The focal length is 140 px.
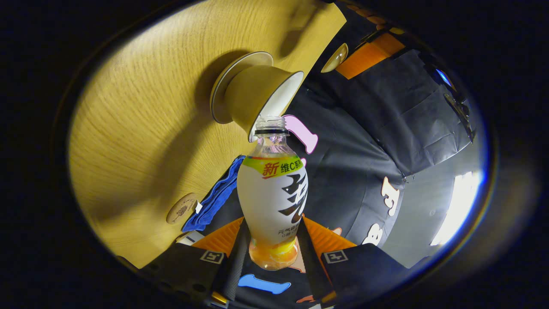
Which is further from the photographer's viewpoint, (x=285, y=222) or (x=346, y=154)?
(x=346, y=154)

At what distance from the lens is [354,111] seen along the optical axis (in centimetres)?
73.9

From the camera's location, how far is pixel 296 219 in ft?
0.342

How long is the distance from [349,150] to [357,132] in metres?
0.141

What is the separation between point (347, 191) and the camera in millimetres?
674

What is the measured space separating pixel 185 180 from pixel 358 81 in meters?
1.004

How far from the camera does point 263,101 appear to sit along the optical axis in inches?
3.20

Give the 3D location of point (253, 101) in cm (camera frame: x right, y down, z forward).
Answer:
(-1.4, -4.3, 8.4)

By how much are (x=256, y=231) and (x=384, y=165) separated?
935 millimetres

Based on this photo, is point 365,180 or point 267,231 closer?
point 267,231

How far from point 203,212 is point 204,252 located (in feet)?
0.873

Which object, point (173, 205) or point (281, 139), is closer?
point (281, 139)

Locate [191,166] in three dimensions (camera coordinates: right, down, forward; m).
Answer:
(-0.104, 0.013, 0.149)

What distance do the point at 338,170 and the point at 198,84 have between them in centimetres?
74.1

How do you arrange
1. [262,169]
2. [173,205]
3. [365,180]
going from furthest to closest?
1. [365,180]
2. [173,205]
3. [262,169]

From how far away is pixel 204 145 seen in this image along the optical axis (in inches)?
5.93

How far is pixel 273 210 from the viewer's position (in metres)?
0.094

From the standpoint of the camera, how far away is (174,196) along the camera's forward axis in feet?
0.464

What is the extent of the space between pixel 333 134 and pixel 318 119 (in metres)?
0.129

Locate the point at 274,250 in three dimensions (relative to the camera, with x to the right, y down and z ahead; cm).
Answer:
(-0.1, 9.9, 10.3)

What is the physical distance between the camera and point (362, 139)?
704 millimetres

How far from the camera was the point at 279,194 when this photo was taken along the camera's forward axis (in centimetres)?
9.3

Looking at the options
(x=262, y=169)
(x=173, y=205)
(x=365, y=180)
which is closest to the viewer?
(x=262, y=169)
